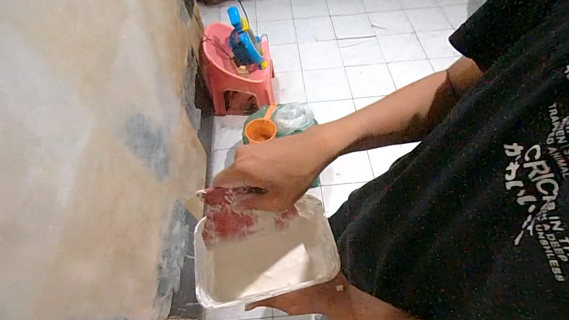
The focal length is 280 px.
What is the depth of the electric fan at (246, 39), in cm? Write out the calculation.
Opposite edges: (234, 6), (249, 66)
True span ≈ 31.2 cm
Apparent span = sqrt((249 - 234)^2 + (66 - 6)^2) = 62 px
Distance from the camera = focal length * true span / apparent span = 280 * 31.2 / 62 = 140.9 cm
